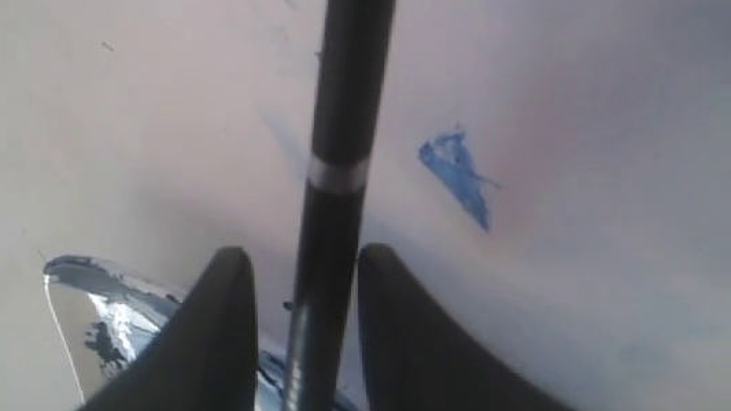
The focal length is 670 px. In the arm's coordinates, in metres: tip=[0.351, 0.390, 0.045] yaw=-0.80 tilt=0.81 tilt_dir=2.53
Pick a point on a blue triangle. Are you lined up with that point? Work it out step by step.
Blue triangle: pixel (456, 174)
Going straight down, the gripper lands at: (426, 219)
Offset right in the image ≈ 0.005 m
Offset up in the image ≈ 0.014 m
Image right, in the arm's axes = (cos(yaw), sin(yaw)) = (cos(-0.80), sin(-0.80)) = (0.697, -0.717)
Image up, in the arm's axes = (-sin(yaw), cos(yaw)) = (0.717, 0.697)
Move = offset right × image right + offset up × image up = 0.005 × (0.697, -0.717) + 0.014 × (0.717, 0.697) = (0.014, 0.006) m
Target = tip + move = (0.351, 0.390) + (0.014, 0.006) = (0.365, 0.396) m
Length of the move = √(0.014² + 0.006²) = 0.015 m
Lined up (within 0.02 m)? 0.015 < 0.02, so yes
